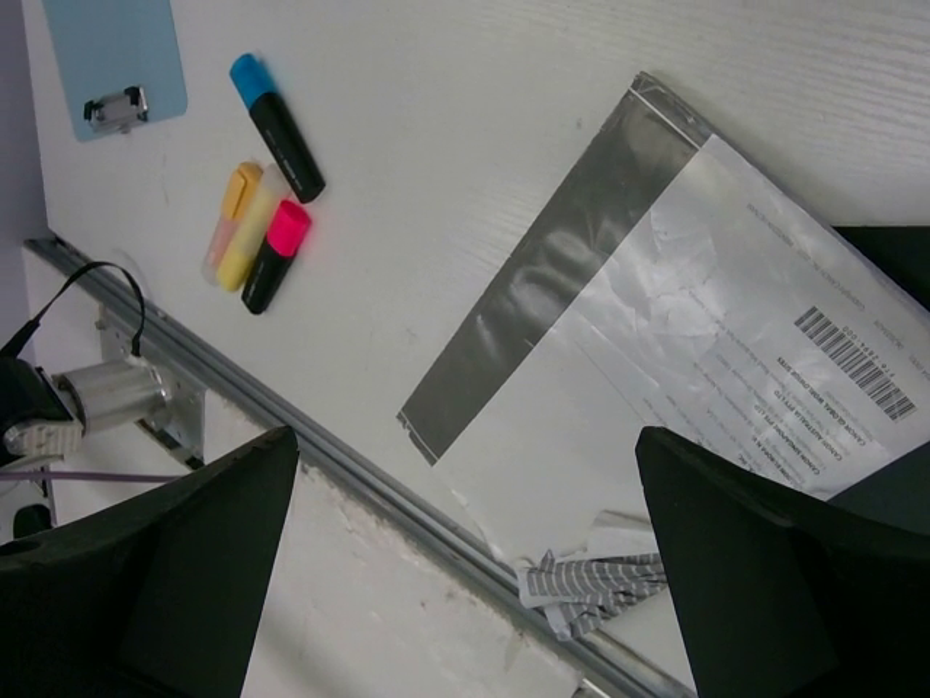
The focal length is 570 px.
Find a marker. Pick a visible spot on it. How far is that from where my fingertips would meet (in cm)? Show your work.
Where the fingertips would meet: pixel (464, 443), depth ~ 14.9 cm
Marker: pixel (269, 112), depth ~ 38.1 cm
Ahead = object depth - fingertip depth = 38.1 - 14.9 = 23.2 cm
Right of the fingertips ~ -13.4 cm
Down from the fingertips ~ -18.4 cm
Straight-line distance = sqrt(ahead**2 + right**2 + down**2) = sqrt(23.2**2 + (-13.4)**2 + (-18.4)**2) = 32.5 cm
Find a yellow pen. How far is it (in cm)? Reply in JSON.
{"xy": [243, 181], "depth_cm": 41.4}
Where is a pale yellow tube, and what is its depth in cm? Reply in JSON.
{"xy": [237, 262], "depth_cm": 44.3}
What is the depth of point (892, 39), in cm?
20.3
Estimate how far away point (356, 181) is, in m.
0.37
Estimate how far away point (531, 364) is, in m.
0.31
